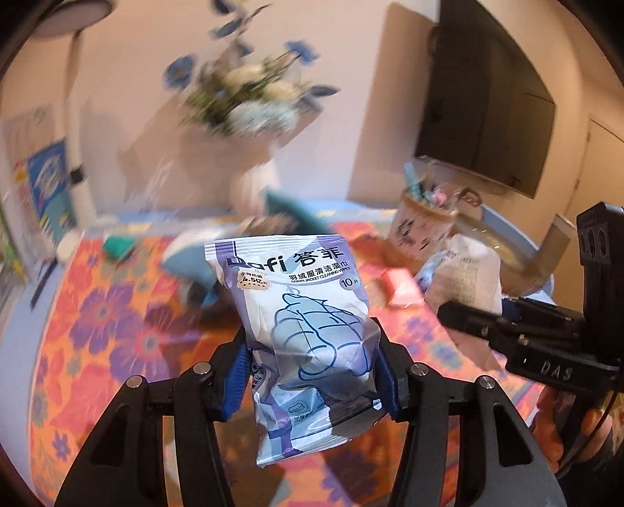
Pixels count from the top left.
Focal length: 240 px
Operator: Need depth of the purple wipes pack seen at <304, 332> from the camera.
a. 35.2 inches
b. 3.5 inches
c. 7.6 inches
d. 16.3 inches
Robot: b.
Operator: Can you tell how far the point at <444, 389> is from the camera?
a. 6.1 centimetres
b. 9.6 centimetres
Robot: a.
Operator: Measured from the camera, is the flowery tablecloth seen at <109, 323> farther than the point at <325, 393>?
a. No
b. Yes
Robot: b.
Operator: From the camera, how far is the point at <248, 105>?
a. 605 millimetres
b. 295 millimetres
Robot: b.
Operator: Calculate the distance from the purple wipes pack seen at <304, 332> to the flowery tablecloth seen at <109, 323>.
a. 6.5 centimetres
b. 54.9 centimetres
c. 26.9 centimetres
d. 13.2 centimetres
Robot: c.
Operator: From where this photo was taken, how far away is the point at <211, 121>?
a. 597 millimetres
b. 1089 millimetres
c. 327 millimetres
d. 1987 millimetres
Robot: c.
